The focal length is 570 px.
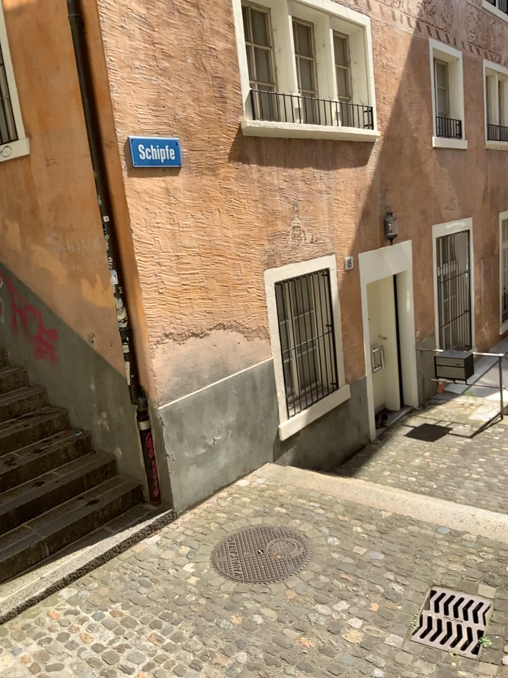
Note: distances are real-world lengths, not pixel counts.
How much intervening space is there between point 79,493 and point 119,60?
130 inches

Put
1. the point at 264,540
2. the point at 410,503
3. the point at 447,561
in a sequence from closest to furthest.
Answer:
the point at 447,561, the point at 264,540, the point at 410,503

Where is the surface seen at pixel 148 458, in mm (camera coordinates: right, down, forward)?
(-859, 972, 4610)

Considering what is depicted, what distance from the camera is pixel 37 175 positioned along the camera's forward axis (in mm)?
4488

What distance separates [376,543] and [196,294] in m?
2.39

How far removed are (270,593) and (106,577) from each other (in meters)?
1.17

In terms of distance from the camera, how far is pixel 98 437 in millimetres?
4994

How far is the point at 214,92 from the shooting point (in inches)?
188

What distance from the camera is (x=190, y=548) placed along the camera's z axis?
4182 millimetres

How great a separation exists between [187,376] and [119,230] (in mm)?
1329

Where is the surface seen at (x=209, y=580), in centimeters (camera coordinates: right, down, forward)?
(-30, 160, 376)

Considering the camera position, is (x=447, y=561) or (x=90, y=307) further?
(x=90, y=307)

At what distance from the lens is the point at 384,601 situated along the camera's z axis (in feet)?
11.2

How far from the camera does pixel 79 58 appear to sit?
13.5 feet

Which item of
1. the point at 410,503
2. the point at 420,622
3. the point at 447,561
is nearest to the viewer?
the point at 420,622

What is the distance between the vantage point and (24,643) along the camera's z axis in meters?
3.32

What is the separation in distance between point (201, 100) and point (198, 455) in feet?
9.79

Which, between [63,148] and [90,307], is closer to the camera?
[63,148]

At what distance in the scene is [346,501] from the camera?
466cm

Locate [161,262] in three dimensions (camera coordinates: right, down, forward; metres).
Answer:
(-0.72, -0.60, 4.43)

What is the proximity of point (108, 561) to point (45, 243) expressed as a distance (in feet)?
8.46

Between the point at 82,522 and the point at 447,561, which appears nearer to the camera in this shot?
the point at 447,561

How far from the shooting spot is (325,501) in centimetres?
470
